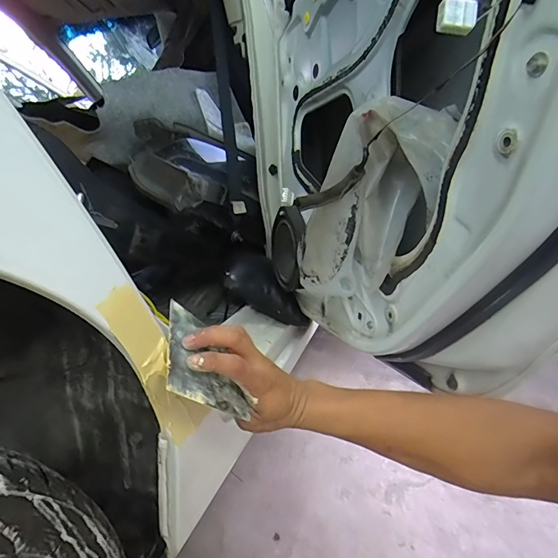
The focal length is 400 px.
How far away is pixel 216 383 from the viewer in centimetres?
38.0

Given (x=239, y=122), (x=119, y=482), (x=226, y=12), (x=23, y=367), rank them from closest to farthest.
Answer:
1. (x=23, y=367)
2. (x=119, y=482)
3. (x=226, y=12)
4. (x=239, y=122)

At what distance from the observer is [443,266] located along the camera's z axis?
0.458 m

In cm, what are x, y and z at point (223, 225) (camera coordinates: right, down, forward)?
(-14.7, -14.0, 103.5)

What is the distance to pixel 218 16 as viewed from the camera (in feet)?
3.210

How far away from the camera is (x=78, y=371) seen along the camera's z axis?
47.8cm

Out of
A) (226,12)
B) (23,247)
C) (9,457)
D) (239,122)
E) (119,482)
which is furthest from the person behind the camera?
(239,122)

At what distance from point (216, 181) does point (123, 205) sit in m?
0.286

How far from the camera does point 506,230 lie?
0.374m

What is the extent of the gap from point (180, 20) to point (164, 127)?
28.17 inches

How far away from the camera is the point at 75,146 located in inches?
39.82

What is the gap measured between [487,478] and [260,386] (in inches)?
8.94

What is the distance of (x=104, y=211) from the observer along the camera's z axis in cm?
77.3

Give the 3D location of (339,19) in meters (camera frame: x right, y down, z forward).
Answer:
(0.099, -0.424, 0.642)

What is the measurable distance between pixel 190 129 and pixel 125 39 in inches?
55.90

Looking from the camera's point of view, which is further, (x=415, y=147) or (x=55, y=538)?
(x=415, y=147)

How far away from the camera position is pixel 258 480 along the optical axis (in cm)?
94.8

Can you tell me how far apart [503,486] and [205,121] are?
3.554ft

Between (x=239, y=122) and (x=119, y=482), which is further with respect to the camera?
(x=239, y=122)

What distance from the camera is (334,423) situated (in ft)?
1.395

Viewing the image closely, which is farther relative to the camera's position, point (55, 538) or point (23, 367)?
point (23, 367)

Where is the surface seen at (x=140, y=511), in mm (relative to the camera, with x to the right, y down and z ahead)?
(-176, 296, 505)

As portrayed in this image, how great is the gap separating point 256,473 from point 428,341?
25.03 inches
